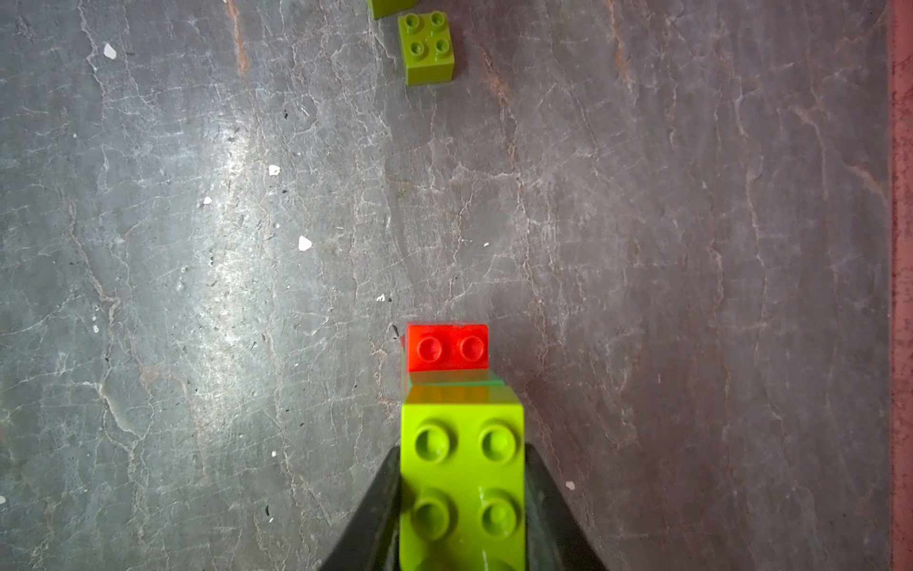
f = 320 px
**Question:** In the wrist-mounted camera's picture, how far above or below the tool's aim does the lego @ (426, 42) appear?
(A) 12 centimetres down (B) 12 centimetres up
**Answer:** (B) 12 centimetres up

**Question:** The lego @ (426, 42), relative to the gripper: left side or right side?
(A) right (B) left
**Answer:** (B) left

**Question:** How far ahead of the fingertips is the lego @ (426, 42), measured along the gripper's pointing direction?
(A) 18 centimetres (B) 10 centimetres
**Answer:** (A) 18 centimetres

